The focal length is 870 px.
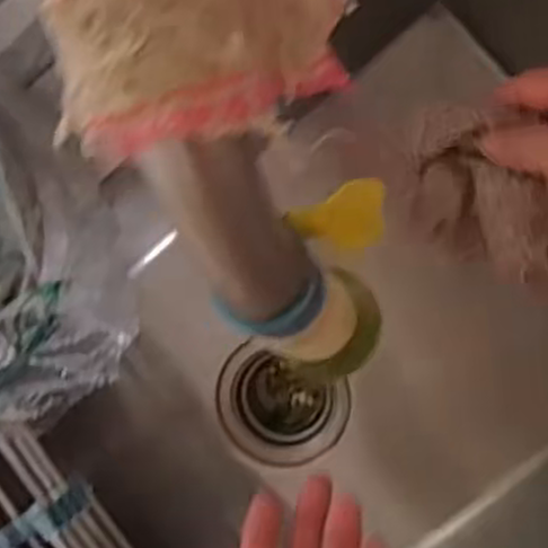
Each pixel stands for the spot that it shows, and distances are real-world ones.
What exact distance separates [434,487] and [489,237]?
17.58 inches

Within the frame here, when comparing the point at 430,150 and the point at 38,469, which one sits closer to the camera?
the point at 430,150

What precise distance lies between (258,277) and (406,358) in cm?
63.8

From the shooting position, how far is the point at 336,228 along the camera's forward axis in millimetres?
227

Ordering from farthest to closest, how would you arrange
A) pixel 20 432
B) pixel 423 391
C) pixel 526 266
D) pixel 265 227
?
pixel 423 391 → pixel 20 432 → pixel 526 266 → pixel 265 227

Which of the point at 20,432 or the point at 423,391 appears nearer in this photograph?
the point at 20,432

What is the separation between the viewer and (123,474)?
0.92m

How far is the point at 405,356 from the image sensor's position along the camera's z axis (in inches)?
32.30

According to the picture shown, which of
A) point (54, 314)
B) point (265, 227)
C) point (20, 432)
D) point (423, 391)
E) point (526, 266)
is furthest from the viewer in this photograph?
point (423, 391)

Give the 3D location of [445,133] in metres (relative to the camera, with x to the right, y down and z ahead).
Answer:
(0.087, -0.071, 0.441)

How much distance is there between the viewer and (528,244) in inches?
16.96

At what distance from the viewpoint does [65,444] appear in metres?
0.92

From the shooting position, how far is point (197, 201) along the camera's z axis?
17.7 centimetres

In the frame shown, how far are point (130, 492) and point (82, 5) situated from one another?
81.4 cm

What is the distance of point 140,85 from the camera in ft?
0.48

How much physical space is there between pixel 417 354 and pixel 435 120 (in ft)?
1.34

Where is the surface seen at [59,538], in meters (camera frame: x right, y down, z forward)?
(-0.135, 0.166, 0.545)

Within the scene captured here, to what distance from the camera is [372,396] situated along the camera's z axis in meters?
0.83

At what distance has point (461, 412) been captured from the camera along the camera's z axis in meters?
0.82

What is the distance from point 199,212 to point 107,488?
799 mm

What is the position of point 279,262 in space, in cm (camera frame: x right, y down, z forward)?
(0.1, -0.3, 20.4)

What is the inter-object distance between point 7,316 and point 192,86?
1.150 feet
